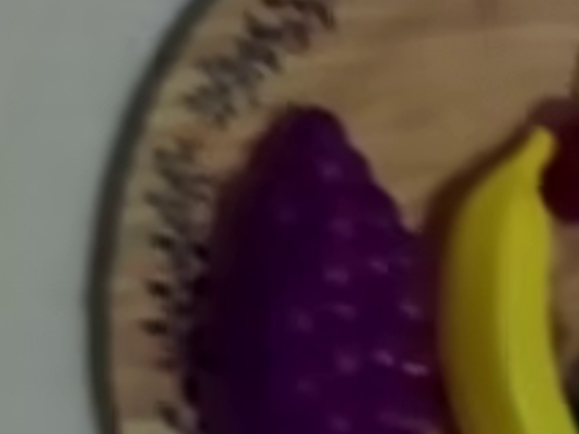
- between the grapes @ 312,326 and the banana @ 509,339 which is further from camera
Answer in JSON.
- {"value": "banana"}
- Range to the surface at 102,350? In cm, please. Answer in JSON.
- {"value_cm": 32.8}
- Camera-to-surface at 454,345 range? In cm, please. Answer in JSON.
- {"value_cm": 35.2}
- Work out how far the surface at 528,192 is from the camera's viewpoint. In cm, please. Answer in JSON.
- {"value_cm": 36.0}
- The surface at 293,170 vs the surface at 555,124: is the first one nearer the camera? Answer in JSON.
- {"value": true}
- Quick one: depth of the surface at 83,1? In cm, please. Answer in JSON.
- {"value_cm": 33.1}
